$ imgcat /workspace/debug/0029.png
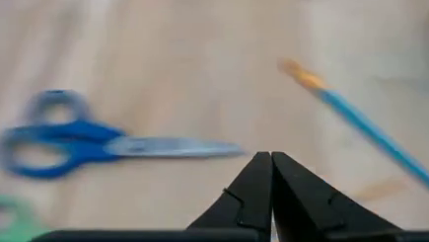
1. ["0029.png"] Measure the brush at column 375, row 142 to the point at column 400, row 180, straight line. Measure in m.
about 0.030 m
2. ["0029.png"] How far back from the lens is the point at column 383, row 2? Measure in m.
about 0.287 m
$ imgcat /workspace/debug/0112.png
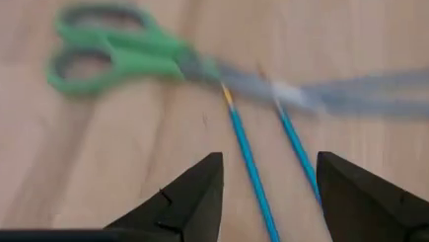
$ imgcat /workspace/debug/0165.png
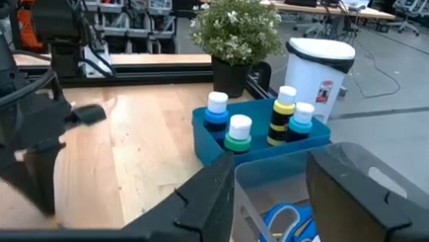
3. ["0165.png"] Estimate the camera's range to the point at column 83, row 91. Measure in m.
about 0.630 m
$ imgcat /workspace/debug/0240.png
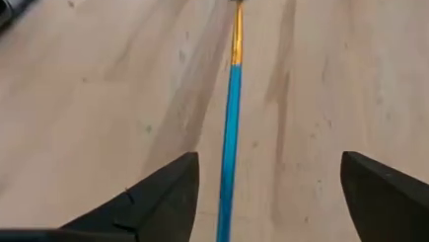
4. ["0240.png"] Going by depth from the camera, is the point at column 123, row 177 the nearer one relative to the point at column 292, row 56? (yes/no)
yes
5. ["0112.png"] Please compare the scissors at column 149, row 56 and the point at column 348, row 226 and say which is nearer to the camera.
the point at column 348, row 226
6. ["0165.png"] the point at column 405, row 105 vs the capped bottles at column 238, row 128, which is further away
the point at column 405, row 105
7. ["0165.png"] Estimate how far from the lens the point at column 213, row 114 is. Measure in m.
about 0.451 m
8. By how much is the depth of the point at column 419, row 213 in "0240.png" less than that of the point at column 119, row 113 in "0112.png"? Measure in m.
0.147 m
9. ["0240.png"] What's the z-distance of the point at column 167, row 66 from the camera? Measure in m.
about 0.224 m
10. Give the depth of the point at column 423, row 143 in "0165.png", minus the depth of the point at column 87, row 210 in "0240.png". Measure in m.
2.121 m
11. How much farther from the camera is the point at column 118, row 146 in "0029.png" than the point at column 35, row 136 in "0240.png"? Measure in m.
0.055 m
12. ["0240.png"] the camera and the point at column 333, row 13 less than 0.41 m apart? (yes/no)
yes
